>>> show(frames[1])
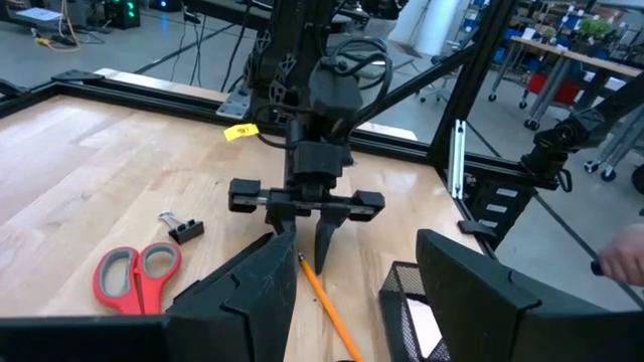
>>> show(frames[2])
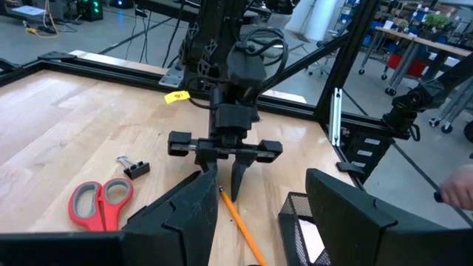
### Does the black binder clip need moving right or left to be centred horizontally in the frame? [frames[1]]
right

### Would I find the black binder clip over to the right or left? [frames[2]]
left

